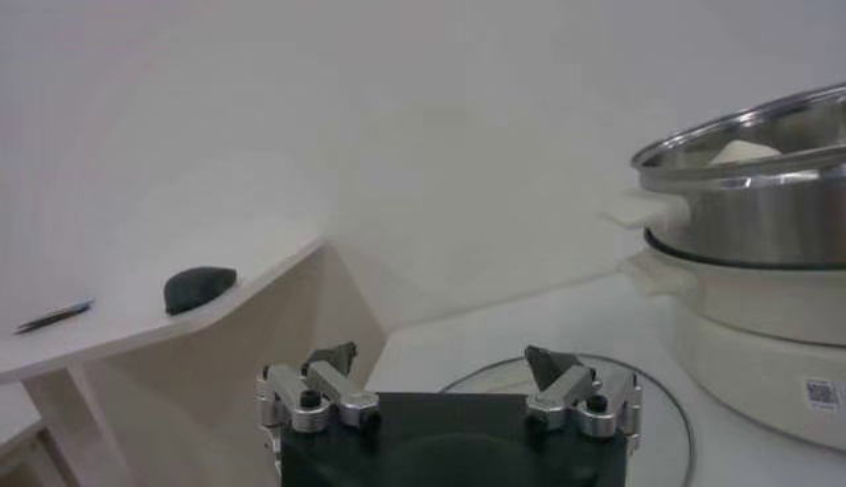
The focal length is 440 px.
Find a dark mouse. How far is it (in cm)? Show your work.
Position in the image: (198, 285)
Endpoints: (164, 297), (235, 273)
Apparent size = √((235 - 164)² + (297 - 273)²) = 75 px
Actual size ≈ 8.9 cm
Depth = focal length × actual size / apparent size = 440 × 8.9 / 75 = 52.2 cm
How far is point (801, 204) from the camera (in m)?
0.268
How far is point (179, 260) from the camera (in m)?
0.840
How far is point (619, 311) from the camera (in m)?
0.596
